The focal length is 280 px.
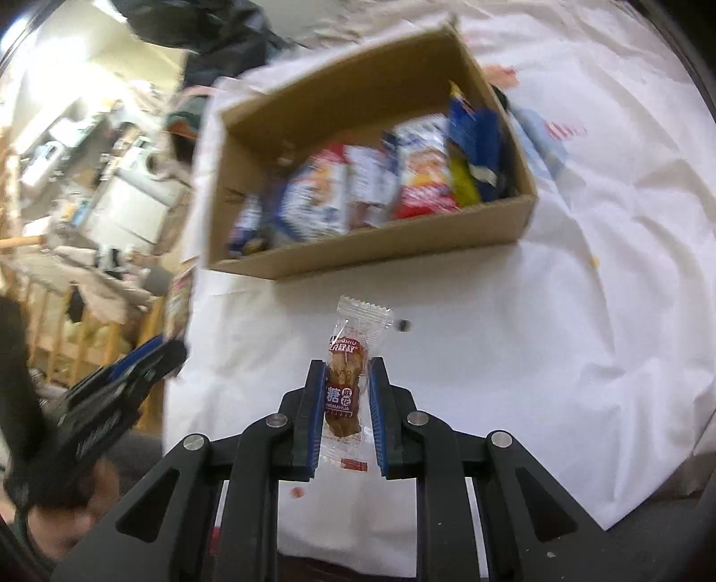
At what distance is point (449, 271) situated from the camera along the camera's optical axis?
22.0 centimetres

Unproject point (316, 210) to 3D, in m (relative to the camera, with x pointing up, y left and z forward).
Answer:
(0.081, 0.028, 0.245)

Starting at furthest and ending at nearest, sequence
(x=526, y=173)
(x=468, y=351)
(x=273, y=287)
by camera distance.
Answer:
1. (x=273, y=287)
2. (x=468, y=351)
3. (x=526, y=173)

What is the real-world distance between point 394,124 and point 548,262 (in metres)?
0.227

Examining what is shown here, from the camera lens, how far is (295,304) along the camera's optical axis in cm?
29.0

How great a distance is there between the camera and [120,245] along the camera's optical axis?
5.884 feet

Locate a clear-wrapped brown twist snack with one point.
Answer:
[347,380]

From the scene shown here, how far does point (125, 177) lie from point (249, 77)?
2.385m

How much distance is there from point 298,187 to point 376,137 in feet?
0.375

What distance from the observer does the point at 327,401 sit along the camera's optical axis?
0.369 ft

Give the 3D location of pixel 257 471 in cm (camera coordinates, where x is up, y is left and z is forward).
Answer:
(-4.2, 2.1, 5.5)

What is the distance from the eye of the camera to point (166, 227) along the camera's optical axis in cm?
222.3

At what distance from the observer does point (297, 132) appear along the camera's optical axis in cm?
30.1

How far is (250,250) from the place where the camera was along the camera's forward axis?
0.904 feet

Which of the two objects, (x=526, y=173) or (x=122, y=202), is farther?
(x=122, y=202)

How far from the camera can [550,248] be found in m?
0.179

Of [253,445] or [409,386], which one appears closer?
[253,445]

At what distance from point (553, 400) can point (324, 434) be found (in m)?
0.156
